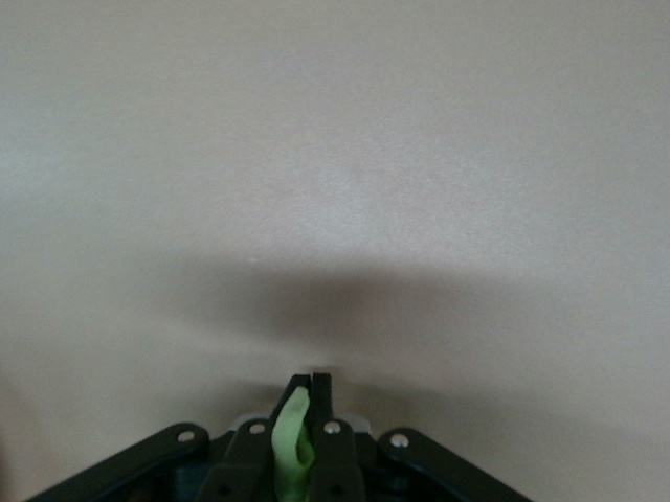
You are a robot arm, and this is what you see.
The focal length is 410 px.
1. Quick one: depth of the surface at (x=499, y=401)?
175 mm.
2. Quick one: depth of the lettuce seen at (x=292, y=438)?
117 mm.
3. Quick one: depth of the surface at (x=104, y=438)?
185 mm.
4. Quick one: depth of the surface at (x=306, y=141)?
179 mm.
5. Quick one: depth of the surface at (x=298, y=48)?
179 mm.
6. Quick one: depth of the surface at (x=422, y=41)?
175 mm.
